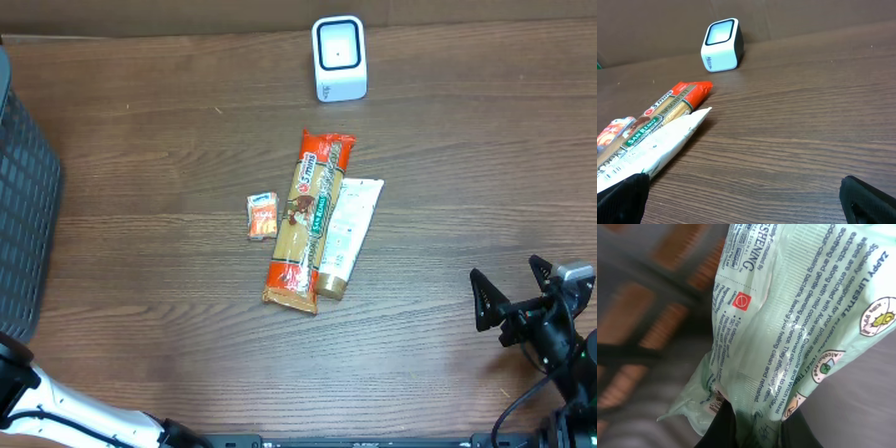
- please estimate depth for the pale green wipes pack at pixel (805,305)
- 6.9 cm
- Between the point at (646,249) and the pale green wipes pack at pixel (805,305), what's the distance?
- 5.5 cm
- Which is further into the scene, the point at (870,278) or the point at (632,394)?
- The point at (632,394)
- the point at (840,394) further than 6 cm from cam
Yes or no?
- Yes
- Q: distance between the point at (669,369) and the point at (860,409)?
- 10.3 cm
